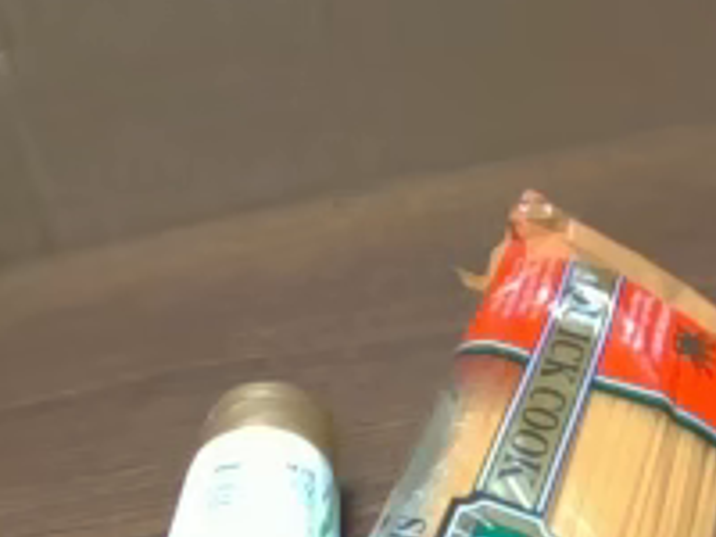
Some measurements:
What is the distance between the camera and pixel [76, 434] (cm)? -> About 47.5 centimetres.
What is the distance between the camera and pixel [406, 177] (cm)? -> About 63.4 centimetres.
What is the distance between the camera and pixel [220, 119] (cm)? -> About 61.7 centimetres.
What is the distance between the camera and pixel [313, 12] (cm)? -> About 59.1 centimetres.
